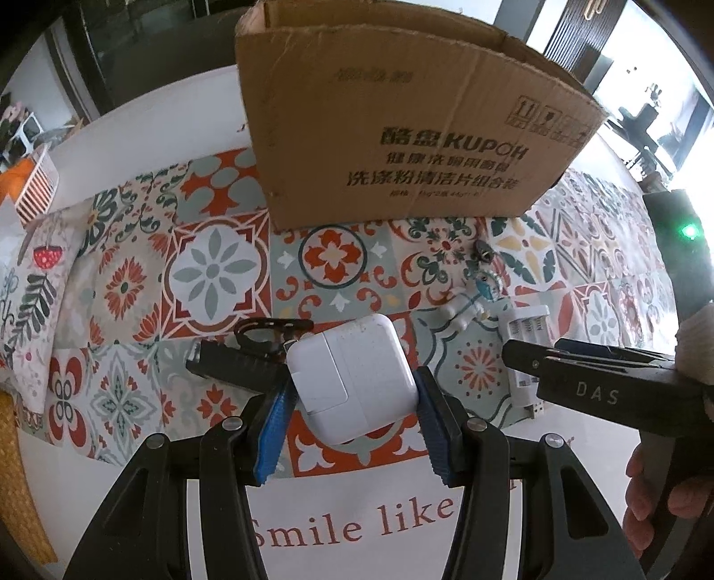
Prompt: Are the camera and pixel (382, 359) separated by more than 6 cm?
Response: Yes

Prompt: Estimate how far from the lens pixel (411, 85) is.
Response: 9.5 cm

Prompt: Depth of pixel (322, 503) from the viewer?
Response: 14.2 cm

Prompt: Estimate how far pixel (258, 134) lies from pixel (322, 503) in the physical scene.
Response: 21.6 cm

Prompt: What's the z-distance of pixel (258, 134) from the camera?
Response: 11.2 cm

